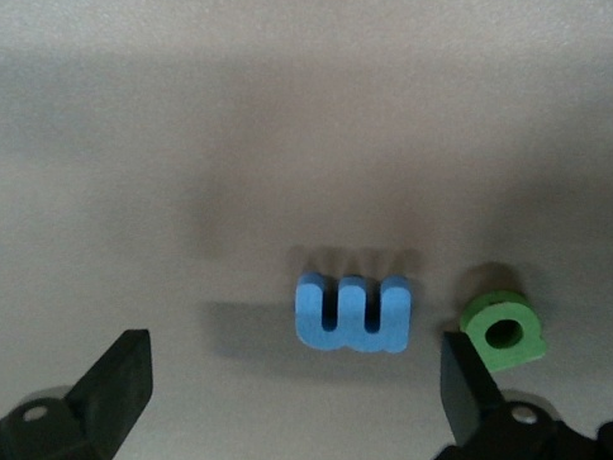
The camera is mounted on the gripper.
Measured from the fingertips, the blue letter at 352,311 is 1.1 inches away.
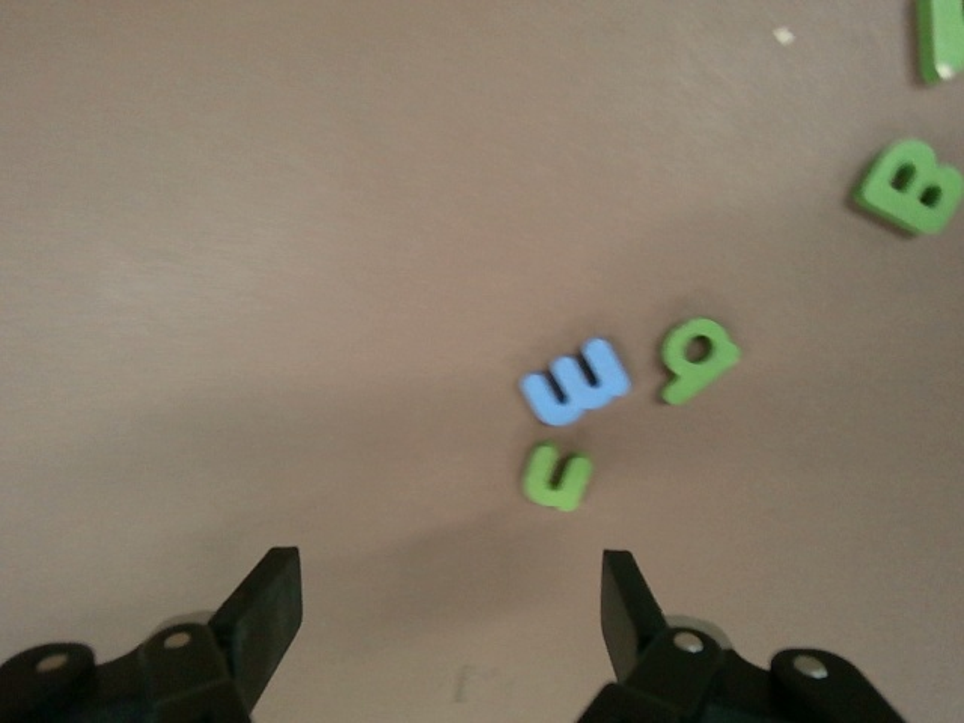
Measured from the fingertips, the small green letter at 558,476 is 3.4 inches away.
